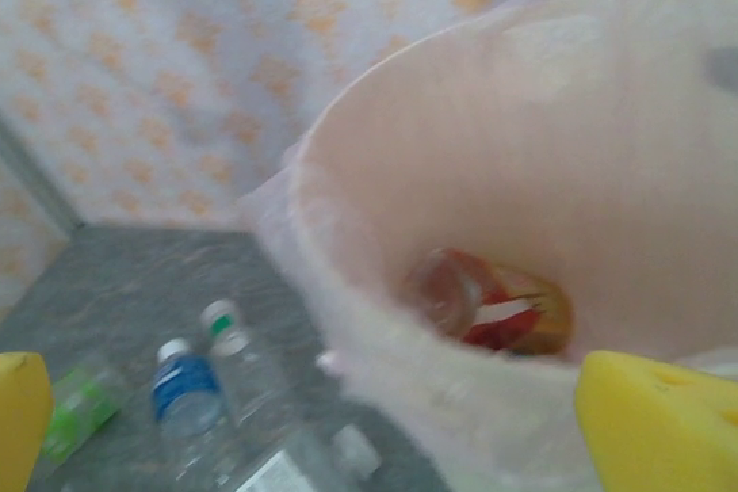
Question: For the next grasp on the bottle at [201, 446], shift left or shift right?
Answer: left

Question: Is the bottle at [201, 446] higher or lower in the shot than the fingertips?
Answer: lower

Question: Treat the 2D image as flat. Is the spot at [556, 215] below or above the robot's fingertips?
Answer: above

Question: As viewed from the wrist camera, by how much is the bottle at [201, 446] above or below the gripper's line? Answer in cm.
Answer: down 33.1 centimeters

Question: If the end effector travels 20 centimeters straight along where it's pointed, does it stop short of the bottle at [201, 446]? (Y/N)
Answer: Y

